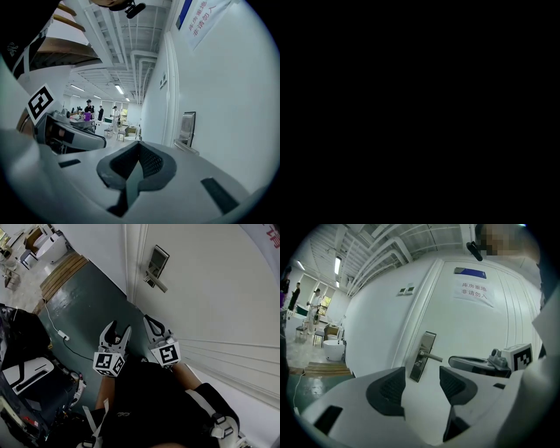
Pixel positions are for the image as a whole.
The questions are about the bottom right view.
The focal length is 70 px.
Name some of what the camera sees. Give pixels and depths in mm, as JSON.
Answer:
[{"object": "paper sign", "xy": [474, 294], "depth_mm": 333}, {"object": "lock plate", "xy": [421, 357], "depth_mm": 386}]

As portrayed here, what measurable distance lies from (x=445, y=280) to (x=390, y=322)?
0.612m

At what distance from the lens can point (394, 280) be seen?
0.756 m

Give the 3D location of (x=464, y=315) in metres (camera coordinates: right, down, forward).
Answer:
(0.257, -0.116, 0.345)

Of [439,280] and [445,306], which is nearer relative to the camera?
[445,306]

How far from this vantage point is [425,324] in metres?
0.431

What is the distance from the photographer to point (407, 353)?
436 mm

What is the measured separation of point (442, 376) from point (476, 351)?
338 mm

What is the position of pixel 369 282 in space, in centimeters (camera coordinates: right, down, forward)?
(-183.0, -185.4, 158.6)

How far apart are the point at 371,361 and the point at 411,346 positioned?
0.548 metres

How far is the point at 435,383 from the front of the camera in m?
0.333

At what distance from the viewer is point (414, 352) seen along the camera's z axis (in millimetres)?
420

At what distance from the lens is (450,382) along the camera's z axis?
0.199 feet

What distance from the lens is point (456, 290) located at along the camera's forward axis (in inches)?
15.27

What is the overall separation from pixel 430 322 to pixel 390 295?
2.102ft

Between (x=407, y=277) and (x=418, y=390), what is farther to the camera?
(x=407, y=277)

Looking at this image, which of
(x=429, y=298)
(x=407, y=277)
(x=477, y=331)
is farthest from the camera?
(x=407, y=277)

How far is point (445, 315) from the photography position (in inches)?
15.45
